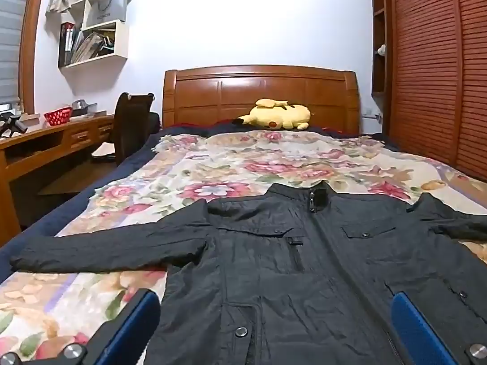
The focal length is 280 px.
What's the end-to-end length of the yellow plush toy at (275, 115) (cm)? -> 38.9 centimetres.
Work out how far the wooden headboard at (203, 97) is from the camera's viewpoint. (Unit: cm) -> 181.1 centimetres.
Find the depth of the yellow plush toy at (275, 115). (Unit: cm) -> 170.2 centimetres.
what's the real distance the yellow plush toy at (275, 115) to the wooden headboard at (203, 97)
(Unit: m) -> 0.568 metres.
